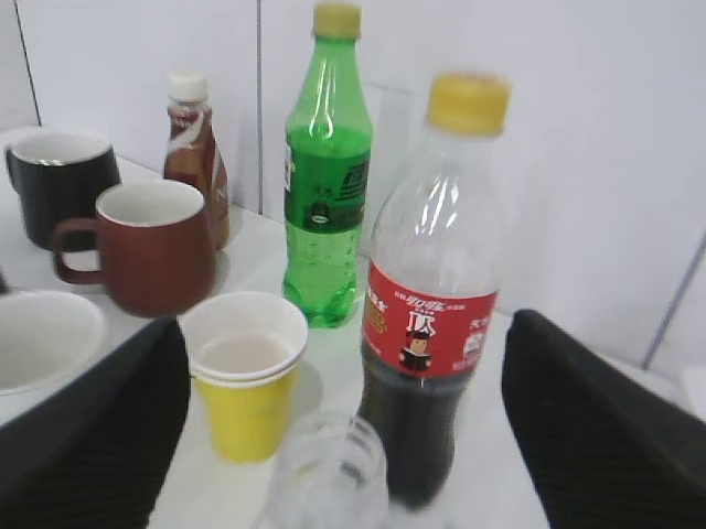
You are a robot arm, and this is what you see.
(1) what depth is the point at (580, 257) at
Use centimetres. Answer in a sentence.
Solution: From where the picture was taken, the point at (580, 257) is about 44.6 centimetres away.
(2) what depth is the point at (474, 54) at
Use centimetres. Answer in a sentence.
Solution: From where the picture was taken, the point at (474, 54) is about 42.3 centimetres away.
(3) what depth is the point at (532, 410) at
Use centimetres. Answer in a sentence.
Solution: From where the picture was taken, the point at (532, 410) is about 10.7 centimetres away.
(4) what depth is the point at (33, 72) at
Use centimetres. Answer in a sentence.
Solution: From where the picture was taken, the point at (33, 72) is about 82.8 centimetres away.
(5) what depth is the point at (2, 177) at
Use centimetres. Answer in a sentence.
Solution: From where the picture was taken, the point at (2, 177) is about 70.3 centimetres away.
